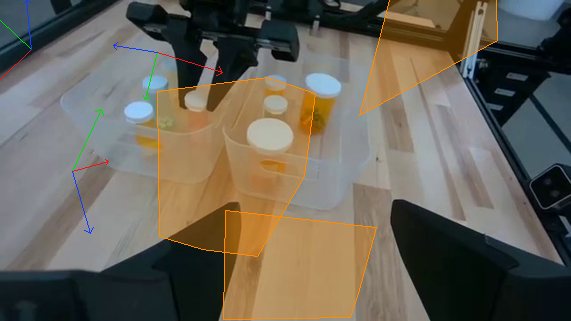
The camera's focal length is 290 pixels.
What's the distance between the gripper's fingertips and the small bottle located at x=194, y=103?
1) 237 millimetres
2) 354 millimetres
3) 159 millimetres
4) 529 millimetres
1) 237 millimetres
